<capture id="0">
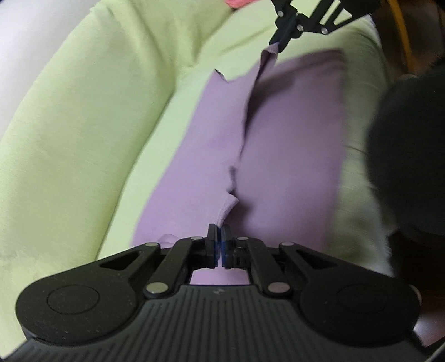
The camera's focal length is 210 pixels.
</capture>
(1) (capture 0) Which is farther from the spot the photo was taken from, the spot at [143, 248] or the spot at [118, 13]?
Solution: the spot at [118, 13]
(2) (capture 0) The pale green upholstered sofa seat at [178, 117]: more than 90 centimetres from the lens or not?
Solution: no
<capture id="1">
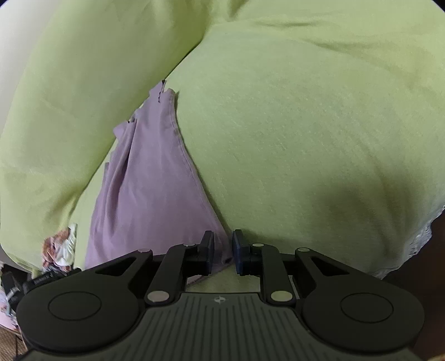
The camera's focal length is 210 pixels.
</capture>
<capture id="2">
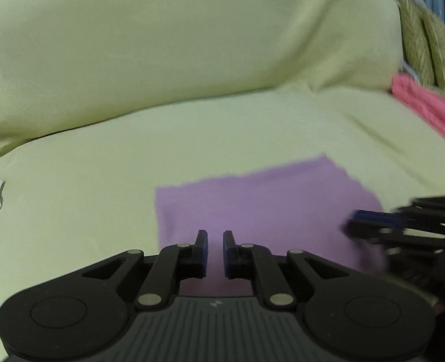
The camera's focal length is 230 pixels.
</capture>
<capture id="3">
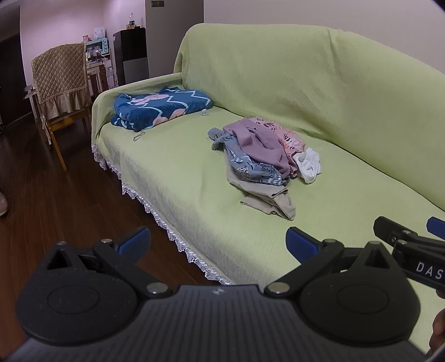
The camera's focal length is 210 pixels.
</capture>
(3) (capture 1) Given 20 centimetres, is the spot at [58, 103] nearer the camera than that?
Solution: no
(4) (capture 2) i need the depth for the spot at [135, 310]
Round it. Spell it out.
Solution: six centimetres
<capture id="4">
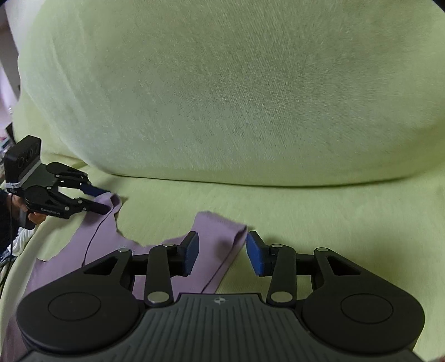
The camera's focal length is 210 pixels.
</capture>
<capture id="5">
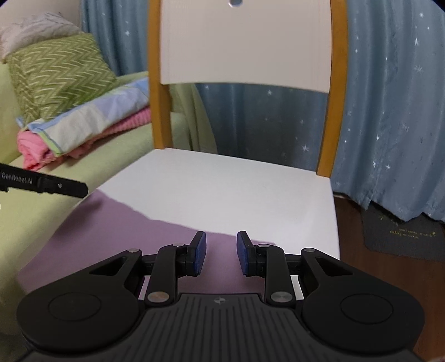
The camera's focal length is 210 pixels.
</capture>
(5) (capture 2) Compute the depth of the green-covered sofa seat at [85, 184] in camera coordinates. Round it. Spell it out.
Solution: thirty-three centimetres
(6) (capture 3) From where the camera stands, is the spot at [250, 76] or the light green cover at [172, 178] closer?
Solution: the light green cover at [172, 178]
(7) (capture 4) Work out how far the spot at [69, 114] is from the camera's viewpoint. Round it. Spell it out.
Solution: twenty-seven centimetres
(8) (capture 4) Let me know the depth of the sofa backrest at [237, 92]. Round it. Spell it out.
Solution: sixteen centimetres
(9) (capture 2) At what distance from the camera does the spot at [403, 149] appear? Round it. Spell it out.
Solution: forty-three centimetres
